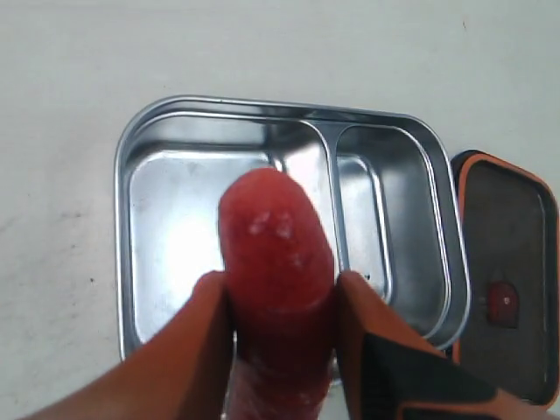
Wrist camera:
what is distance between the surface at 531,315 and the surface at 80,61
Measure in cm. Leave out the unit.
42.6
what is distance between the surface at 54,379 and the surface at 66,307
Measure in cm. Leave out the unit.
3.5
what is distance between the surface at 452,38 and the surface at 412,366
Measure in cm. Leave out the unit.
42.7
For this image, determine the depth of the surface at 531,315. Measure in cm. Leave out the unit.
40.4
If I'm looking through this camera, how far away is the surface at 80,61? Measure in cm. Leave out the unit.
25.2
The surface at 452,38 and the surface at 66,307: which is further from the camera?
surface at 452,38
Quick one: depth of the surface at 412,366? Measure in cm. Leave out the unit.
7.3
